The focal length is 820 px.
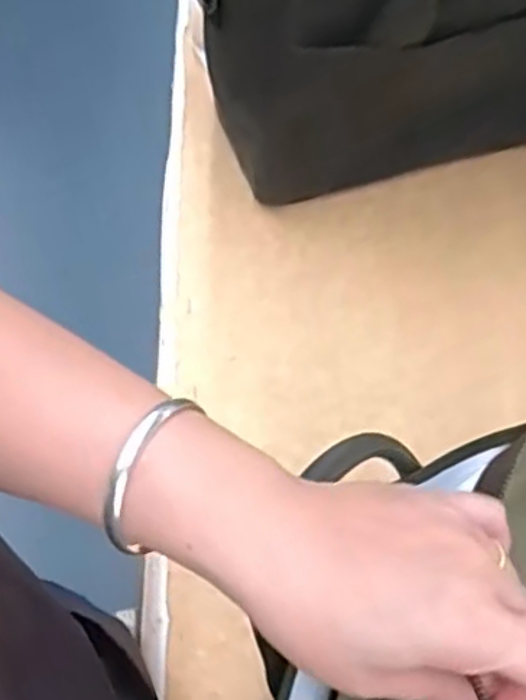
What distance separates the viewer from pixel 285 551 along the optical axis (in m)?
0.263

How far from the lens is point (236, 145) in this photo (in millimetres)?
591

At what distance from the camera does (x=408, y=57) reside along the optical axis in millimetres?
514

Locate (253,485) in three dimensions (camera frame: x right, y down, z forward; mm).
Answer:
(-3, 46, 274)

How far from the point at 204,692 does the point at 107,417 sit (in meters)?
0.288

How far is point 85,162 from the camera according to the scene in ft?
7.468

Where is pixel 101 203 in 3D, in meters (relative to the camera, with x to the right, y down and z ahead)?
(-0.427, -0.378, 2.238)

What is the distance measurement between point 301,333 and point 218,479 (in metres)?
0.336

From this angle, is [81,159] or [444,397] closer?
[444,397]

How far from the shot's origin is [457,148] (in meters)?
0.637

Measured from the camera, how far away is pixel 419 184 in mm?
641

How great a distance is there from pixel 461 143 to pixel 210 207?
7.46 inches

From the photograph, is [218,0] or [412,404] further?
[412,404]

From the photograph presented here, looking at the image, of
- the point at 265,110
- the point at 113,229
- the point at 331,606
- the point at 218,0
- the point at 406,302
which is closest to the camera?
the point at 331,606

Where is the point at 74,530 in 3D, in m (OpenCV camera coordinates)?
(-0.126, 0.120, 0.533)

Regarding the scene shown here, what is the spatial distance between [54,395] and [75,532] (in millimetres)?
279

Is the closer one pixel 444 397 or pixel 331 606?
pixel 331 606

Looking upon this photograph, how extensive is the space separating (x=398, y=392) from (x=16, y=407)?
14.11 inches

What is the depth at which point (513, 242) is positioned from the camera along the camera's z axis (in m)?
0.631

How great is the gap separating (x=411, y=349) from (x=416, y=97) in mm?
164

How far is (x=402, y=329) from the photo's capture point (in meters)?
0.603

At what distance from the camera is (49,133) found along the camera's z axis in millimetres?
2263

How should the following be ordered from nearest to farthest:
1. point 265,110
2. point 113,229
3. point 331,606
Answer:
point 331,606
point 265,110
point 113,229
